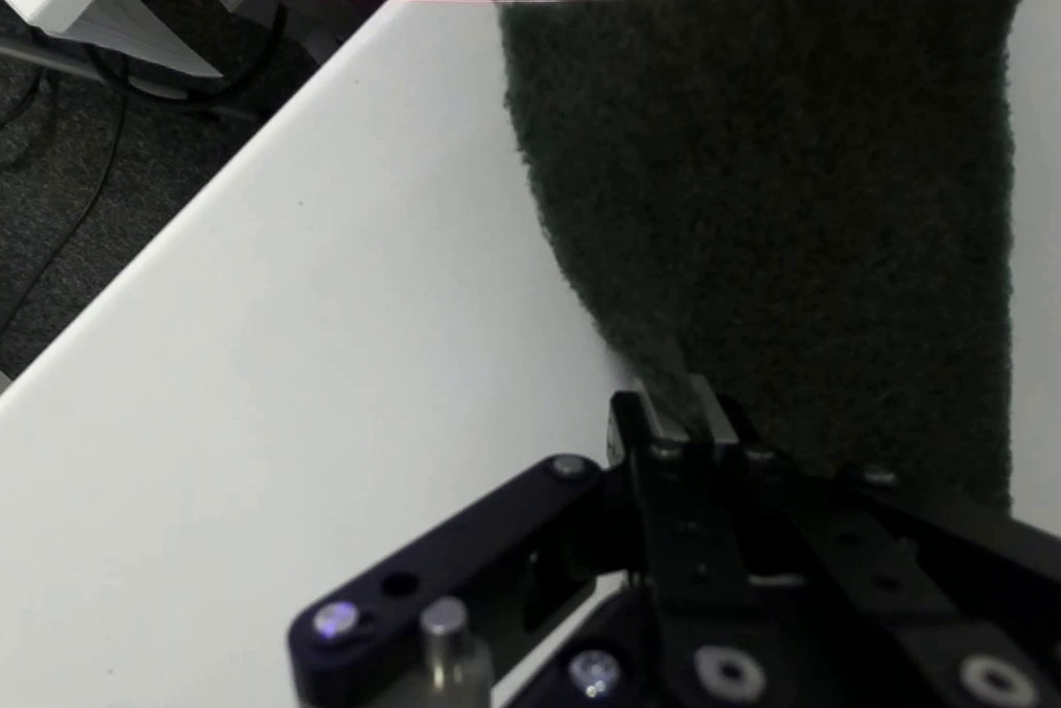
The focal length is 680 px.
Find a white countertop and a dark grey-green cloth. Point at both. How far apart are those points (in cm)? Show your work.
White countertop: pixel (239, 416), depth ≈ 17.8 cm
Dark grey-green cloth: pixel (803, 219), depth ≈ 15.5 cm
Offset across the image ≈ 14.6 cm
Depth offset = 17.8 - 15.5 = 2.3 cm
Straight-line distance = sqrt(offset across the image^2 + depth offset^2) = sqrt(14.6^2 + 2.3^2) = 14.8 cm
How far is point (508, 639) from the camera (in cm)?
10.5
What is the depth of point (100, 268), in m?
1.09
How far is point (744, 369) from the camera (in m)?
0.16
